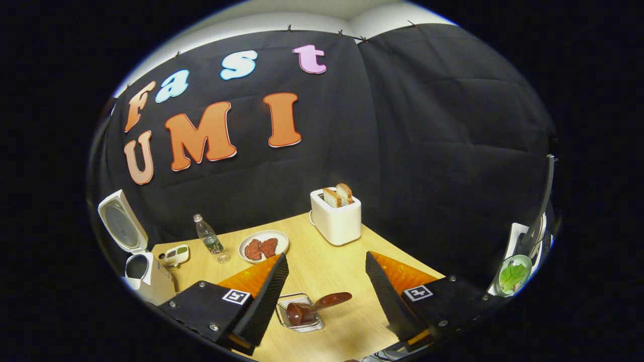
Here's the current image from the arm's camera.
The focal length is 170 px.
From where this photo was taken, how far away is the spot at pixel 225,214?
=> It's about 28.8 in away.
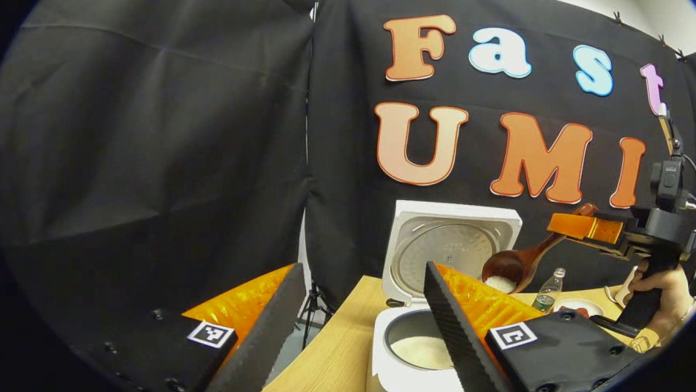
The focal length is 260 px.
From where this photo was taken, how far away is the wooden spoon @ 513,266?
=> It's about 11.5 in away.
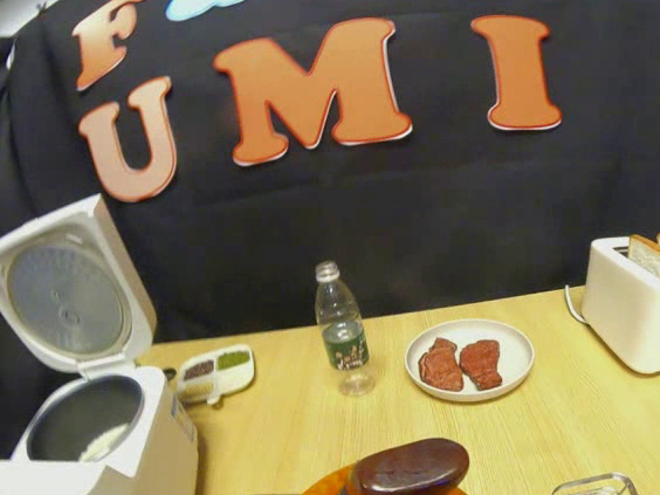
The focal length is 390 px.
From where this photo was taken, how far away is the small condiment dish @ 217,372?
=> It's about 26.3 in away.
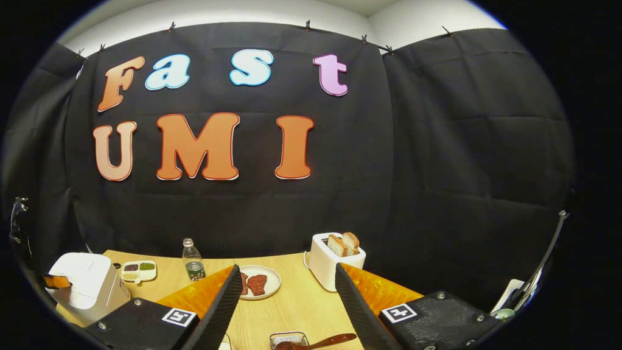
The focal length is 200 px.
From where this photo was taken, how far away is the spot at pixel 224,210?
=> It's about 31.1 in away.
